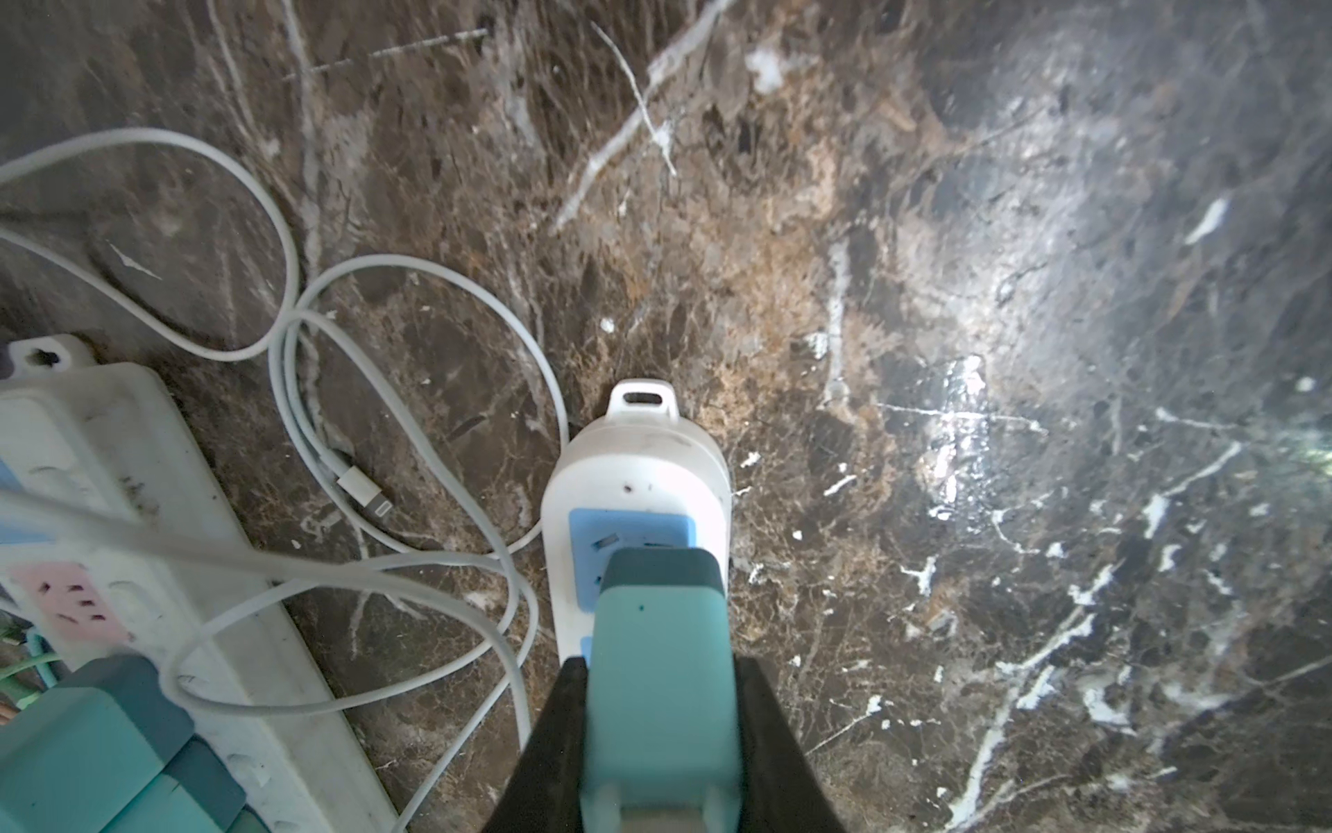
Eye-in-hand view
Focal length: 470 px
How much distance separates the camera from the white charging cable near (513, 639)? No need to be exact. 7 in.
